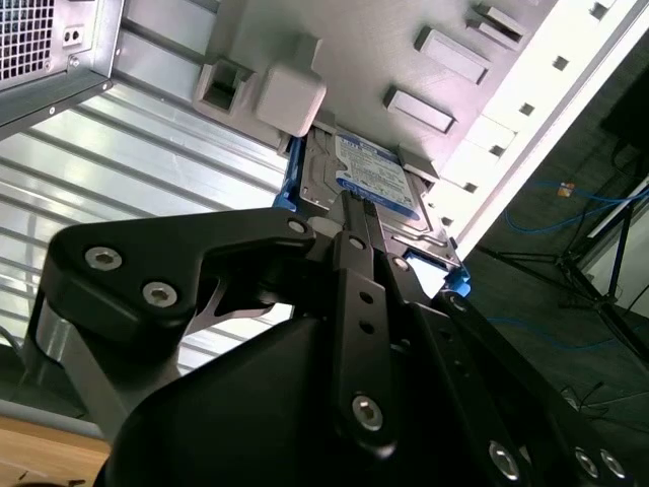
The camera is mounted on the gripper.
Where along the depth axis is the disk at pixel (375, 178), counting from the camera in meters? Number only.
0.271
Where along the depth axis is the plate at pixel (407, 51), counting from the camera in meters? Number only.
0.303
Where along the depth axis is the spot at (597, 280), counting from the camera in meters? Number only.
1.299
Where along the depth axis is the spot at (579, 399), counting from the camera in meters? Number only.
1.841
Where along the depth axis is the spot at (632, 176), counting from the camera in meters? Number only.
1.236
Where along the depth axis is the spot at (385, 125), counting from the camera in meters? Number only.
0.334
